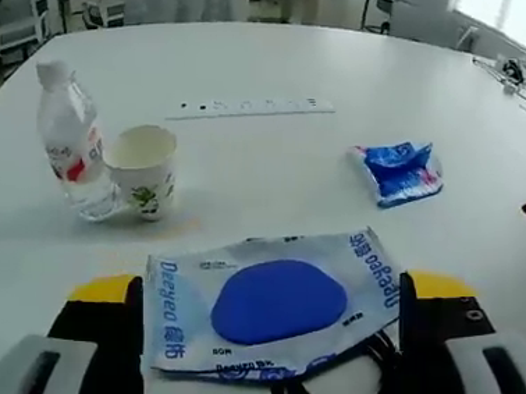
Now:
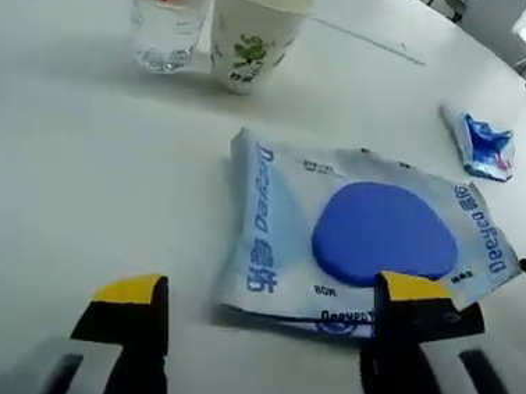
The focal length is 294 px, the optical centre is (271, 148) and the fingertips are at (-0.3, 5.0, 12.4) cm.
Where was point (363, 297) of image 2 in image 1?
[253, 351]
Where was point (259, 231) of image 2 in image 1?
[168, 321]
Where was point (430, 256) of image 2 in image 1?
[318, 309]
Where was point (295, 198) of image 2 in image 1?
[197, 291]
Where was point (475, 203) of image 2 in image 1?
[369, 247]
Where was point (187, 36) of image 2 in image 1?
[102, 194]
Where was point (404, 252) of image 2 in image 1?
[291, 312]
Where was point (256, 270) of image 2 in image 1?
[171, 345]
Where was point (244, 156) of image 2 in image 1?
[152, 275]
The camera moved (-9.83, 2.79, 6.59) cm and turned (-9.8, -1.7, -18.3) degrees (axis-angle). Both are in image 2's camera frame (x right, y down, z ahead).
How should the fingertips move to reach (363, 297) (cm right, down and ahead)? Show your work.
In image 1: (253, 351)
Lens distortion: too large to triangulate
Depth ≈ 13.8 cm
Right of the camera ≈ 5.0 cm
Down from the camera ≈ 8.0 cm
From the fingertips = (right, down, depth) − fingertips = (5.0, 8.0, 13.8) − (-0.3, 5.0, 12.4) = (5.3, 3.0, 1.4) cm
Would the fingertips close on that exact spot? no
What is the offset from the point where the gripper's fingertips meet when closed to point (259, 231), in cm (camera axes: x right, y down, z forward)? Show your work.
In image 1: (168, 321)
Lens distortion: too large to triangulate
Depth ≈ 13.9 cm
Right of the camera = (x − centre x) × depth / focal length = (259 − 271) × 13.9 / 294 = -0.6 cm
Down from the camera = (y − centre y) × depth / focal length = (231 − 148) × 13.9 / 294 = 3.9 cm
From the fingertips = (right, down, depth) − fingertips = (-0.6, 3.9, 13.9) − (-0.3, 5.0, 12.4) = (-0.3, -1.1, 1.5) cm
Would the fingertips close on that exact spot? maybe
